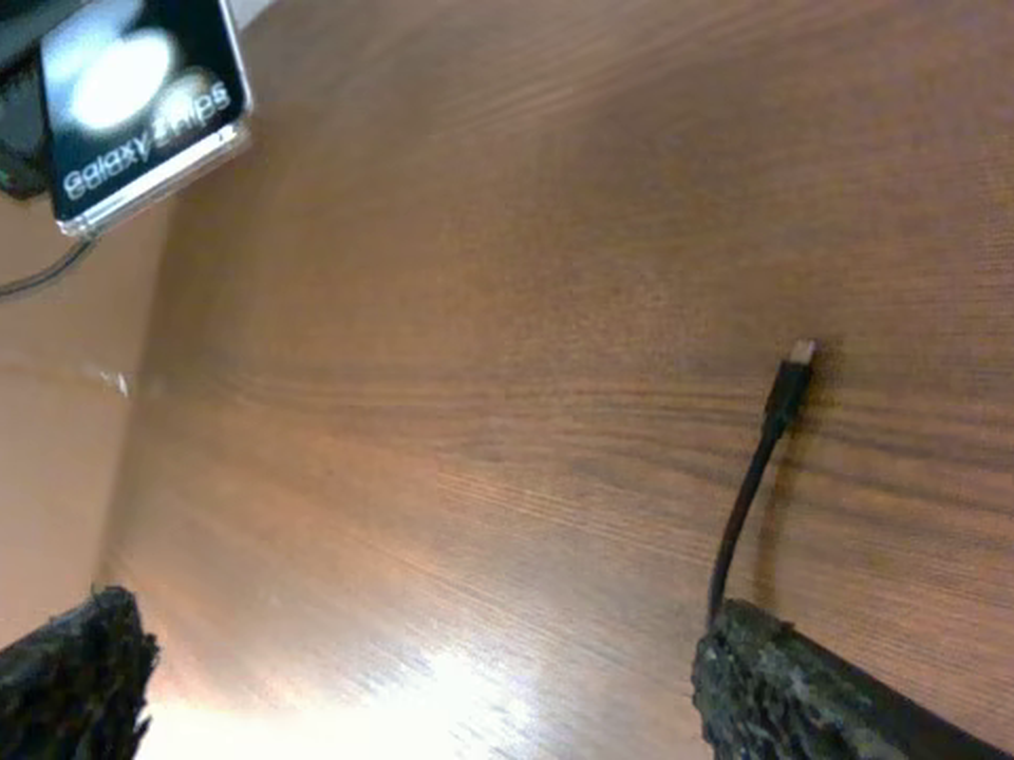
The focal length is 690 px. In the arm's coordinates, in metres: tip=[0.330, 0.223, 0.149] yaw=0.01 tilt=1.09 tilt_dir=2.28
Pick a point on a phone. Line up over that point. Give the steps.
Phone: pixel (148, 98)
Spot straight below the gripper: (879, 617)
Gap right in the image ≈ -0.104 m
Gap up in the image ≈ 0.146 m
Image right, in the arm's axes = (cos(yaw), sin(yaw)) = (cos(0.01), sin(0.01)) = (1.000, 0.010)
Image up, in the arm's axes = (-sin(yaw), cos(yaw)) = (-0.010, 1.000)
Move = gap right × image right + gap up × image up = -0.104 × (1.000, 0.010) + 0.146 × (-0.010, 1.000) = (-0.105, 0.145) m
Target = tip + move = (0.330, 0.223) + (-0.105, 0.145) = (0.225, 0.368) m
Distance to move = √((-0.105)² + 0.145²) = 0.179 m
Already lined up (within 0.02 m)? 0.179 ≥ 0.02, so no
